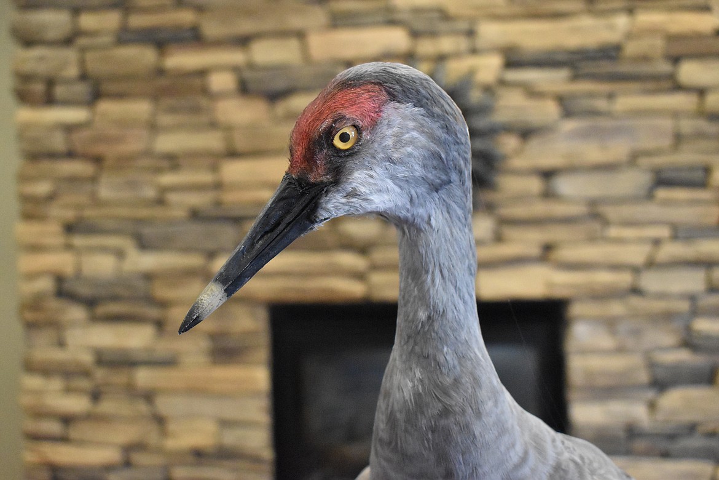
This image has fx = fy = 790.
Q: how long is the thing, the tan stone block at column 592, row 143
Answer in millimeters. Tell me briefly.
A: The maximum extent of the tan stone block at column 592, row 143 is roughly 420 millimeters.
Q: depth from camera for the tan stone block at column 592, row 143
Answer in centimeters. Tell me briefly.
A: The tan stone block at column 592, row 143 lies at roughly 192.2 centimeters from the camera.
